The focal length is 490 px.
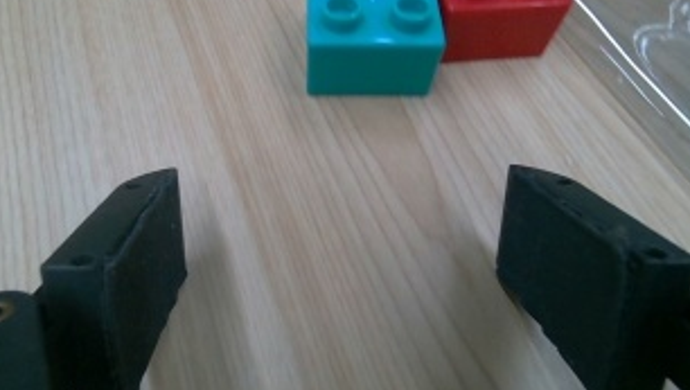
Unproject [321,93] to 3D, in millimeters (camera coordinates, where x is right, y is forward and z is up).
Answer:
(-6, 124, 26)

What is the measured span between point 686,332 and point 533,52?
0.290ft

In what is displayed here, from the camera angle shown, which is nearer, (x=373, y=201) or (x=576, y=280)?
(x=576, y=280)

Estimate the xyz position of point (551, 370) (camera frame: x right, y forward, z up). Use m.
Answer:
(0.040, 0.101, -0.034)

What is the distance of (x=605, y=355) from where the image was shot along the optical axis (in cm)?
7.0

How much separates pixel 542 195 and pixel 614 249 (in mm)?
16

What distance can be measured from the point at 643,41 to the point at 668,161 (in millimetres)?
39

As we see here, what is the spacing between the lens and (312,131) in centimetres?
12.1

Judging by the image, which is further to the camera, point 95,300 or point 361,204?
point 361,204

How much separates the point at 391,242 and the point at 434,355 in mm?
24

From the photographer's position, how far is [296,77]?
128 mm

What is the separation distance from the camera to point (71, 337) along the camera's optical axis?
0.196 ft

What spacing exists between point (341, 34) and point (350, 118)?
0.071 ft

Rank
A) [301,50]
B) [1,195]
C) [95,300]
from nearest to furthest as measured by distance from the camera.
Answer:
[95,300], [1,195], [301,50]

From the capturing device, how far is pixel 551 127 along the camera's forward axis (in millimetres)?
126

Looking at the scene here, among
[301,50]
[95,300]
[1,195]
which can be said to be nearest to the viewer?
[95,300]

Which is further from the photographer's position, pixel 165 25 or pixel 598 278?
pixel 165 25

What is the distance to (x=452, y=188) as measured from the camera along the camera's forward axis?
0.12 m

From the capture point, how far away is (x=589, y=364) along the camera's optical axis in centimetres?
7.4

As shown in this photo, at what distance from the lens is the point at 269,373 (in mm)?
96

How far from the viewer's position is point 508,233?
0.298ft

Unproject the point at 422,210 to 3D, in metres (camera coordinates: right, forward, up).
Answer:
(0.017, 0.114, -0.003)

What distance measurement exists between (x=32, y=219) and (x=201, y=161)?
40 mm
